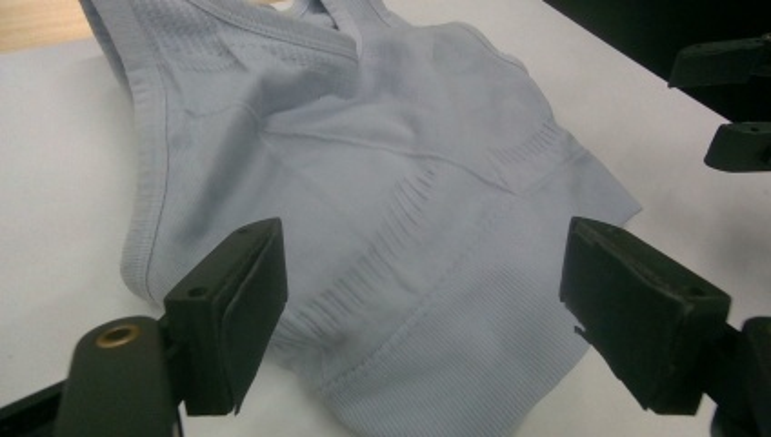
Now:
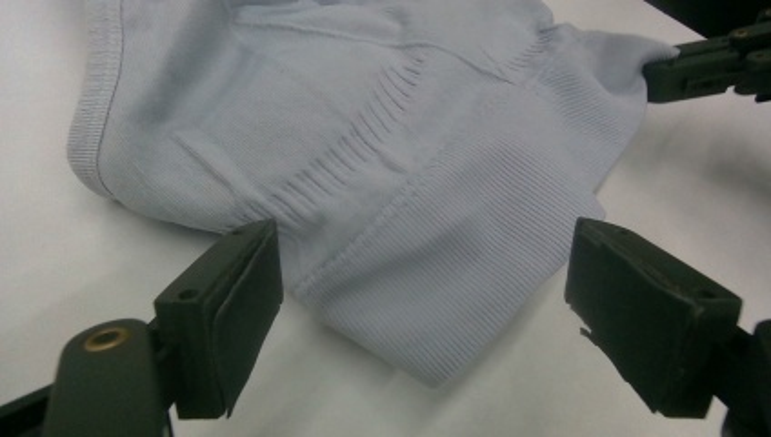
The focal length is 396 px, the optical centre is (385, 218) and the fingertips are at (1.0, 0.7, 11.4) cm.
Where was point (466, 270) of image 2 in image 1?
[472, 381]
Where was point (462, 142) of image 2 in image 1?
[469, 260]
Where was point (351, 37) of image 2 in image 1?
[369, 145]
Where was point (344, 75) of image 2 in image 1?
[361, 189]
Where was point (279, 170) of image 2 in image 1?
[306, 289]
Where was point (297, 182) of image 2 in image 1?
[322, 302]
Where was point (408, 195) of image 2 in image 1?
[419, 315]
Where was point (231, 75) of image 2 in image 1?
[260, 186]
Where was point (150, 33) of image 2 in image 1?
[191, 151]
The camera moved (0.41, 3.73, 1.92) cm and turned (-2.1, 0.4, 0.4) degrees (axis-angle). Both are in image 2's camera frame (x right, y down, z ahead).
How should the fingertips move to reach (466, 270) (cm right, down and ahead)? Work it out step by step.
Same point in image 1: (472, 381)
Lens distortion: small
Without the rotation = (472, 381) rotated by (2.1, -0.4, -0.4) degrees = (469, 363)
Disparity in y = 363 - 270 = 93 px
Pixels from centre = 363 - 218 = 145 px
Depth = (focal length * move down - pixels from centre * move ahead) / disparity = (396 * 3.73 - 145 * 1.92) / 93 = (1477.08 - 278.4) / 93 = 1198.68 / 93 = 12.9 cm
Right of the camera = (x - centre x) * depth / focal length = (466 - 385) * 12.9 / 396 = 2.6 cm
Down from the camera = (y - centre y) * depth / focal length = (270 - 218) * 12.9 / 396 = 1.7 cm
Offset = (right, down, depth) - fingertips = (2.6, 1.7, 12.9) - (1.0, 0.7, 11.4) = (1.6, 1.0, 1.5) cm
Would closing now pinch that exact spot? maybe
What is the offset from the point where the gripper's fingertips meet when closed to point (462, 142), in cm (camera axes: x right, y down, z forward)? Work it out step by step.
Same point in image 1: (469, 260)
Lens distortion: small
Without the rotation = (469, 260) rotated by (2.1, -0.4, -0.4) degrees = (466, 245)
Disparity in y = 245 - 142 = 103 px
Pixels from centre = 245 - 218 = 27 px
Depth = (focal length * move down - pixels from centre * move ahead) / disparity = (396 * 3.73 - 27 * 1.92) / 103 = (1477.08 - 51.84) / 103 = 1425.24 / 103 = 13.8 cm
Right of the camera = (x - centre x) * depth / focal length = (462 - 385) * 13.8 / 396 = 2.7 cm
Down from the camera = (y - centre y) * depth / focal length = (142 - 218) * 13.8 / 396 = -2.6 cm
Offset = (right, down, depth) - fingertips = (2.7, -2.6, 13.8) - (1.0, 0.7, 11.4) = (1.7, -3.3, 2.4) cm
Would closing now pinch that exact spot? no
